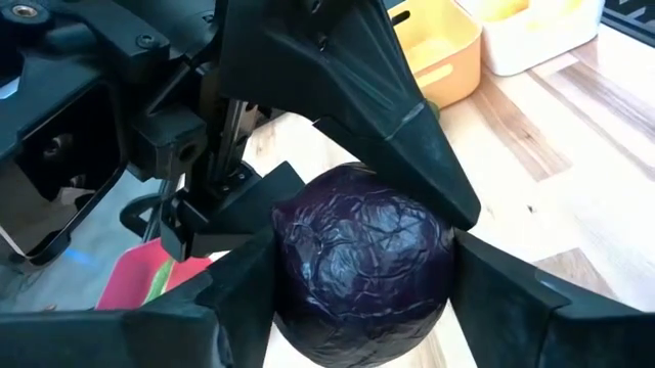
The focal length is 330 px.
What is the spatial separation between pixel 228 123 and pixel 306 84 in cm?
4.9

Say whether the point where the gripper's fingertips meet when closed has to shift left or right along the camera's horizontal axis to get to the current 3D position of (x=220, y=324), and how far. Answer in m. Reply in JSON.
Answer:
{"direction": "left", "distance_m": 0.030}

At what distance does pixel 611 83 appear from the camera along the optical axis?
1.135ft

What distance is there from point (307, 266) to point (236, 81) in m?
0.050

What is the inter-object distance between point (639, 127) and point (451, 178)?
332mm

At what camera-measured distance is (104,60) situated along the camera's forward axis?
0.298ft

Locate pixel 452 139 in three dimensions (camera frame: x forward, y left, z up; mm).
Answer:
(402, -148, 59)

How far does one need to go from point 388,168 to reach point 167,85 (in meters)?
0.071

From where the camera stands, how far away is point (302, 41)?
0.080 m

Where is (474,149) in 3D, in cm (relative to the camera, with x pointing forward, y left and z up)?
(37.8, -16.4, 4.4)

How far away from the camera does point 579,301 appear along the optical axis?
61mm

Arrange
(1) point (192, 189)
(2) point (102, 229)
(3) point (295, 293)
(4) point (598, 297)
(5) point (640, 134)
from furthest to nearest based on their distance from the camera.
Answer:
(2) point (102, 229), (5) point (640, 134), (1) point (192, 189), (3) point (295, 293), (4) point (598, 297)

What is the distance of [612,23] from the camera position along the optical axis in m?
0.393

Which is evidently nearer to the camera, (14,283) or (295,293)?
(295,293)

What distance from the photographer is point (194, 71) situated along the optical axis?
0.101 metres

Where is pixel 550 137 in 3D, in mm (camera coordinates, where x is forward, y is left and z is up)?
(341, -227, 52)

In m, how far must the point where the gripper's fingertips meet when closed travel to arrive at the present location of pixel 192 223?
0.081

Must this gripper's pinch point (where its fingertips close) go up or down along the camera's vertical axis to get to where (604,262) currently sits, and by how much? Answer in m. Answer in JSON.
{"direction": "down", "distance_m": 0.038}

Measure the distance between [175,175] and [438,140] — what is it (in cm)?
8.7

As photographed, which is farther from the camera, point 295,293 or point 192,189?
point 192,189

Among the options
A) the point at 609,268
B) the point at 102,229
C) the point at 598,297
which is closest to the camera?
the point at 598,297

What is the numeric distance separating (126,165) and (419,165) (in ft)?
0.321

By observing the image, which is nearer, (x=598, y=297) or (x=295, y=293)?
(x=598, y=297)

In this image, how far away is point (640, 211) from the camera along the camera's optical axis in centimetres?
26.2

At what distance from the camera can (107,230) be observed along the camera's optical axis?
2541 millimetres

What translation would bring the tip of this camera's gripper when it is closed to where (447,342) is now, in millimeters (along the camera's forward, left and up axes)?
(160, -85, -108)

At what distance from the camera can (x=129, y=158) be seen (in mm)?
114
